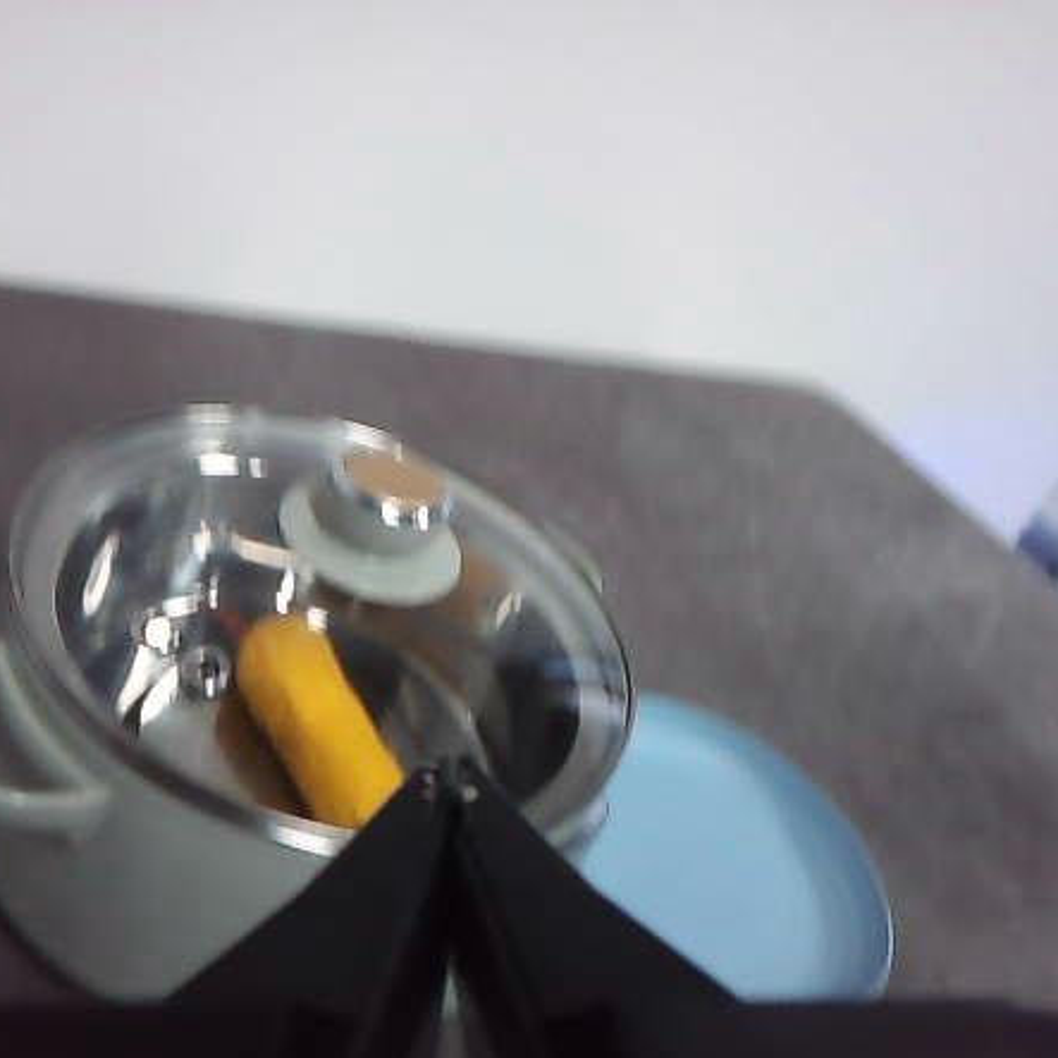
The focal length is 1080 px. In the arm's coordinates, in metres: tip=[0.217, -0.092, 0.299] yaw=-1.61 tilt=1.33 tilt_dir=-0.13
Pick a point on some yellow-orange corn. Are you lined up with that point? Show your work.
Yellow-orange corn: at (316, 720)
Going straight down, the gripper lands: below the image
Gap right in the image ≈ 0.017 m
Gap up in the image ≈ 0.226 m
Image right, in the arm's axes = (cos(yaw), sin(yaw)) = (cos(-1.61), sin(-1.61)) = (-0.039, -0.999)
Image up, in the arm's axes = (-sin(yaw), cos(yaw)) = (0.999, -0.039)
Move = gap right × image right + gap up × image up = 0.017 × (-0.039, -0.999) + 0.226 × (0.999, -0.039) = (0.225, -0.026) m
New position = tip + move = (0.217, -0.092) + (0.225, -0.026) = (0.442, -0.118) m
Length of the move = √(0.225² + (-0.026)²) = 0.226 m
Lined up (within 0.02 m)? 0.226 ≥ 0.02, so no
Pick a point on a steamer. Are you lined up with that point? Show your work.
Steamer: at (146, 837)
Going straight down, the gripper lands: below the image
Gap right in the image ≈ -0.034 m
Gap up in the image ≈ 0.126 m
Image right, in the arm's axes = (cos(yaw), sin(yaw)) = (cos(-1.61), sin(-1.61)) = (-0.039, -0.999)
Image up, in the arm's axes = (-sin(yaw), cos(yaw)) = (0.999, -0.039)
Move = gap right × image right + gap up × image up = -0.034 × (-0.039, -0.999) + 0.126 × (0.999, -0.039) = (0.127, 0.029) m
New position = tip + move = (0.217, -0.092) + (0.127, 0.029) = (0.344, -0.063) m
Length of the move = √(0.127² + 0.029²) = 0.130 m
Lined up (within 0.02 m)? 0.130 ≥ 0.02, so no
